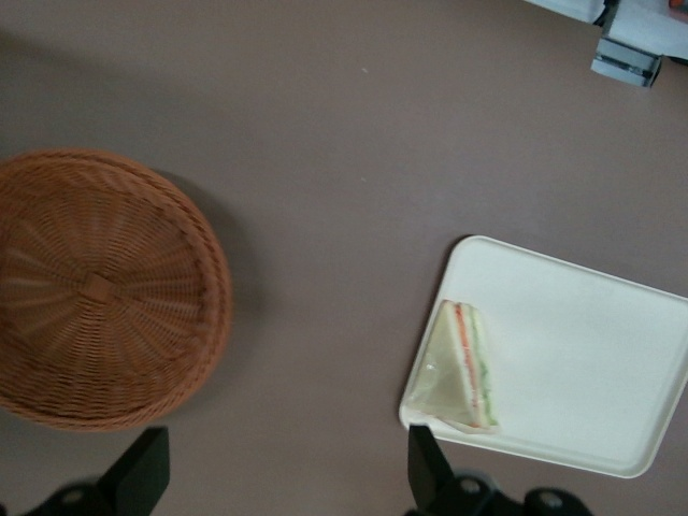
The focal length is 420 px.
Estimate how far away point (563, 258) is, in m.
0.530
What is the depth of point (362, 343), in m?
0.515
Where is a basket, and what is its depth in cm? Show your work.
Position in the image: (115, 295)
Opposite edges: (115, 155), (115, 428)
Span in pixels = 428 - 155 = 273 px
Real span ≈ 28.1 cm
Distance = focal length * real span / span in pixels = 420 * 28.1 / 273 = 43.2 cm
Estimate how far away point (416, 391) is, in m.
0.530
